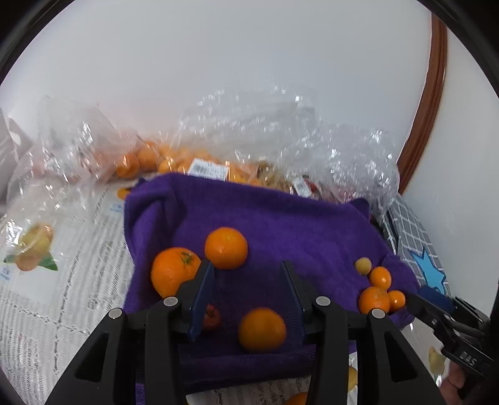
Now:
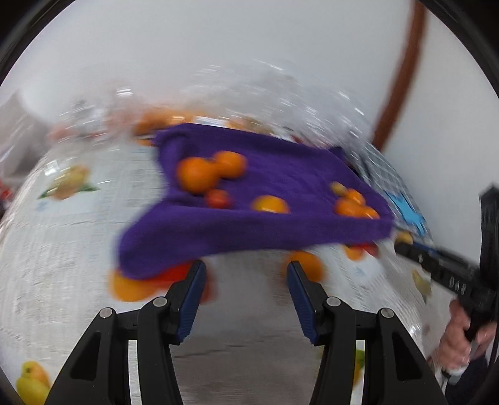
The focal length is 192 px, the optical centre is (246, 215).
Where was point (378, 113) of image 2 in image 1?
[400, 149]
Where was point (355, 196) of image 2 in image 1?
[383, 276]
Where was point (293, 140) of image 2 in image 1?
[310, 191]
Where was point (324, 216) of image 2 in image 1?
hidden
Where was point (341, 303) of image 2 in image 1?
on the gripper
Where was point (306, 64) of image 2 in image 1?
[327, 93]
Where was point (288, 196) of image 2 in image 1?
hidden
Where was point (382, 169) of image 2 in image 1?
[407, 222]
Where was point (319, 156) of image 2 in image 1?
[341, 214]
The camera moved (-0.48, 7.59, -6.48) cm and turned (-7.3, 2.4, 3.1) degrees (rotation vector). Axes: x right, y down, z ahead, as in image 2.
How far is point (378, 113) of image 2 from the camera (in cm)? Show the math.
Same point in image 1: (400, 149)
Lens distortion: too large to triangulate
Depth by eye ≈ 54.0 cm
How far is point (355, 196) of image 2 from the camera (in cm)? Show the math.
Same point in image 1: (383, 276)
Lens distortion: too large to triangulate
Depth by eye ≈ 27.9 cm
